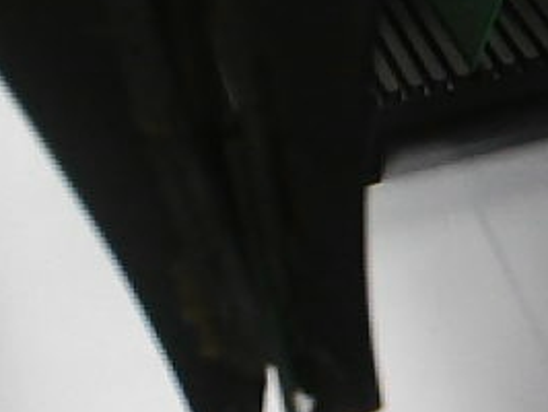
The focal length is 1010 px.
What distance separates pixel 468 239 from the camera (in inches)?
14.66

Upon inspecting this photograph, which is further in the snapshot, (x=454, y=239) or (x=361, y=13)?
(x=454, y=239)

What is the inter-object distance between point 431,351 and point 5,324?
15.0cm

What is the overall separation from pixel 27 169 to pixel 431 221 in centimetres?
16.1

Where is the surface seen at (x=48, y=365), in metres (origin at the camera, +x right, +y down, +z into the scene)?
(-0.076, 0.055, 0.354)

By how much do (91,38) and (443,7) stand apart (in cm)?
34.2

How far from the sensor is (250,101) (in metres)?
0.083

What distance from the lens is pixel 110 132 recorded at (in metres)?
0.083

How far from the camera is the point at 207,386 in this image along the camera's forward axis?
3.56 inches

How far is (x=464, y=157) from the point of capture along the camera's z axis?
0.400 metres

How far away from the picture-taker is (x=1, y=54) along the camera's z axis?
3.22 inches

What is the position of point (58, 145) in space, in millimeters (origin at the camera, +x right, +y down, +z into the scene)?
(-17, -5, 84)

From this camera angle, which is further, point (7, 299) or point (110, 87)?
point (7, 299)

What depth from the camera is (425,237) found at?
375 mm

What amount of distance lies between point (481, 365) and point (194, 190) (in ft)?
0.884

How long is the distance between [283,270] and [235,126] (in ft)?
0.043

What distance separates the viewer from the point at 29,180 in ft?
1.356

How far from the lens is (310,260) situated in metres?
0.087

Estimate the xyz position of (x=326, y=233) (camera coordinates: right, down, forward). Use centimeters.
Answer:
(0.4, 0.2, 8.6)

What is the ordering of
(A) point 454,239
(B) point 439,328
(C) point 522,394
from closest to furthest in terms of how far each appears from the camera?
(C) point 522,394
(B) point 439,328
(A) point 454,239

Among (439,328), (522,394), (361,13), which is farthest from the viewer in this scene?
(439,328)
